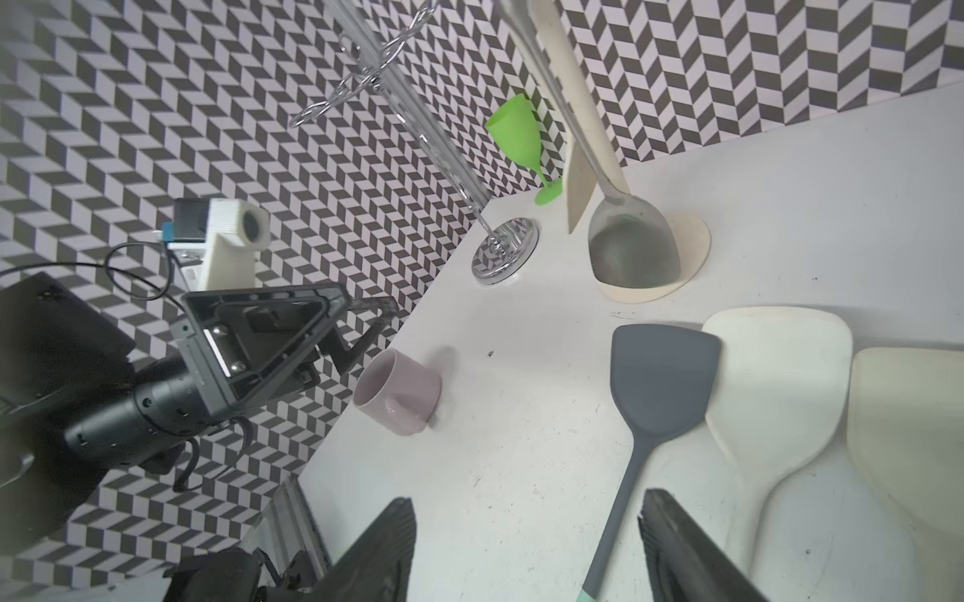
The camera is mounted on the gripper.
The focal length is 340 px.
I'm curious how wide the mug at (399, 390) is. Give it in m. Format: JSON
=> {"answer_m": 0.126}
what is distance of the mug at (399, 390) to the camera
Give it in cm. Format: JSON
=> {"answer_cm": 45.5}
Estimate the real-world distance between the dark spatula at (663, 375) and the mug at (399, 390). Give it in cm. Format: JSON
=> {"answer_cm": 32.5}
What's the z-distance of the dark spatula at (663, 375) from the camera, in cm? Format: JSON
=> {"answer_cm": 28.7}
